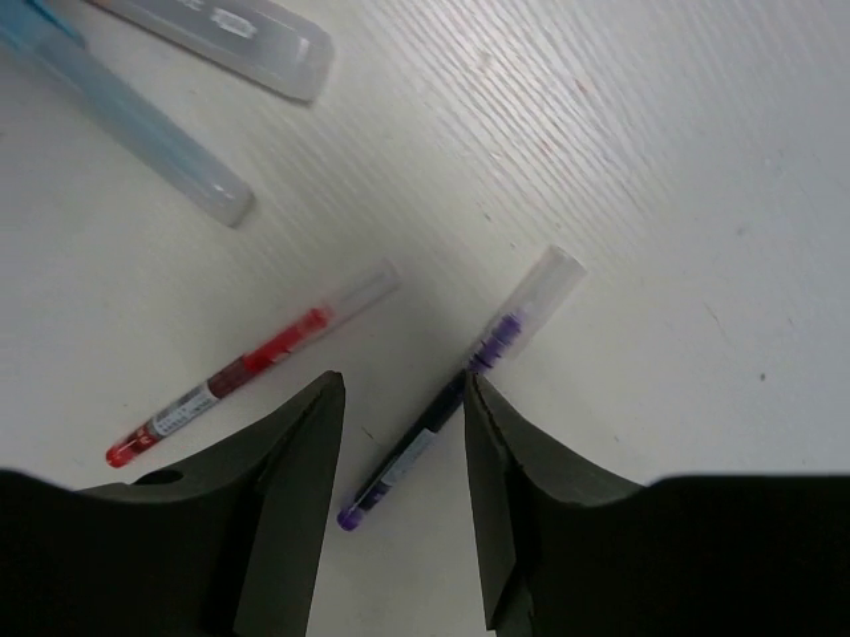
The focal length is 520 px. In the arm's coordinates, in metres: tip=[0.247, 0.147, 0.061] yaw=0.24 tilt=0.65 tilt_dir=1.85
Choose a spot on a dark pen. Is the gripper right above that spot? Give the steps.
Dark pen: at (446, 397)
Spot straight below the gripper: (412, 338)
Gap right in the picture: about 0.014 m
Gap up in the picture: about -0.022 m
Picture right, in the arm's axes = (cos(yaw), sin(yaw)) = (cos(0.24), sin(0.24)) = (0.971, 0.238)
Picture up, in the arm's axes = (-sin(yaw), cos(yaw)) = (-0.238, 0.971)
Move = gap right * picture right + gap up * picture up = 0.014 * (0.971, 0.238) + (-0.022) * (-0.238, 0.971) = (0.019, -0.018) m
Target = tip + move = (0.247, 0.147) + (0.019, -0.018) = (0.266, 0.129) m
Length of the move = sqrt(0.019^2 + (-0.018)^2) = 0.026 m
Lined up (within 0.02 m)? 0.026 >= 0.02, so no
